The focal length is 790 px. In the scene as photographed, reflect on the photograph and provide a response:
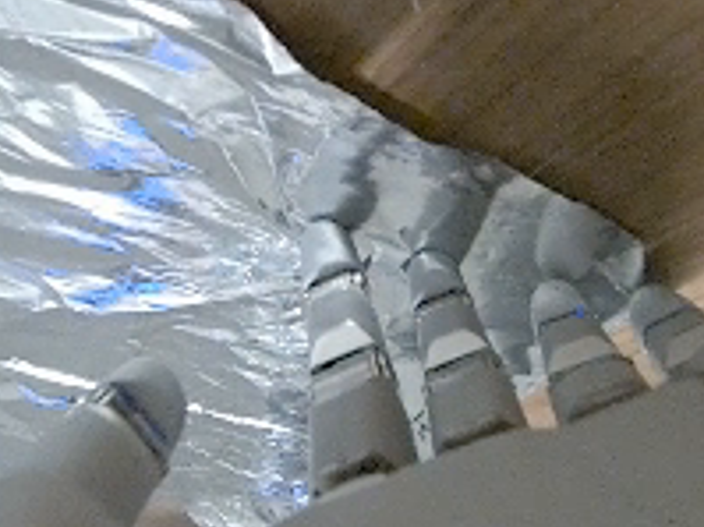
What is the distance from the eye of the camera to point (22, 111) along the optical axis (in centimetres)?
17.0

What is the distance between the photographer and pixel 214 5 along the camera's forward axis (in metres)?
0.15

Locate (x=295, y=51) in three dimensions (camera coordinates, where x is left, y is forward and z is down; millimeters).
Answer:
(12, 166, -42)

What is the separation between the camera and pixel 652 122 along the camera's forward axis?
163 mm

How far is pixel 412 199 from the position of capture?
171 millimetres

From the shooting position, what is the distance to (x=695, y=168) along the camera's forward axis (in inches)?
6.73

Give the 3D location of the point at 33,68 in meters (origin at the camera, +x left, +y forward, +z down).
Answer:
(0.064, 0.160, -0.036)

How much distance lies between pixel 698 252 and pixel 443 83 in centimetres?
8.2

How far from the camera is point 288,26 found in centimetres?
16.0

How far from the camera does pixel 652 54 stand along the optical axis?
5.83 inches

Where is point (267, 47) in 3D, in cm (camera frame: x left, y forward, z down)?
(1.6, 15.5, -3.9)

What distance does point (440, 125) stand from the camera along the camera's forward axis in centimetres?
17.6

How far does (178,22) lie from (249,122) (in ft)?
0.08

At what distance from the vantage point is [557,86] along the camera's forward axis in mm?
160
